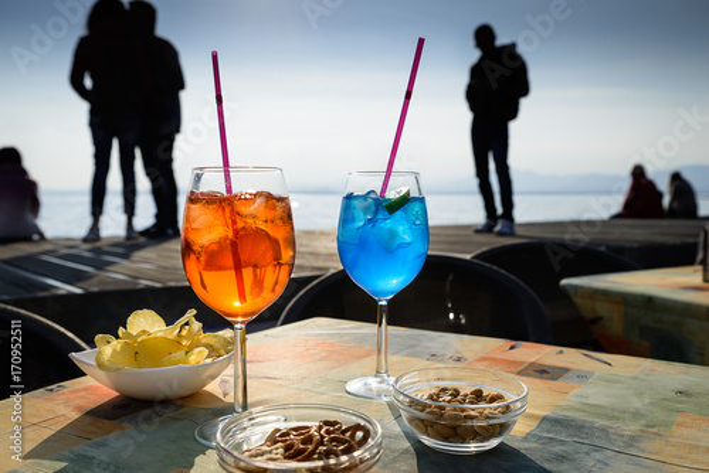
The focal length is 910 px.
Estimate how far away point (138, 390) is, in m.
0.72
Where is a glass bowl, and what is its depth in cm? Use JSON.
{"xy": [460, 407], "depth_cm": 62.9}
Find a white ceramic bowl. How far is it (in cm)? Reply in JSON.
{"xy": [153, 377], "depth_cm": 71.6}
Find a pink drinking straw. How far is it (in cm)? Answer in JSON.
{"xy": [229, 181], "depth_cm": 73.4}
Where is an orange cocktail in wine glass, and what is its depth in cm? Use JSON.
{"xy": [236, 252], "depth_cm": 73.1}
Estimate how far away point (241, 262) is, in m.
0.73
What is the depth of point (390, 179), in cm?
82.6
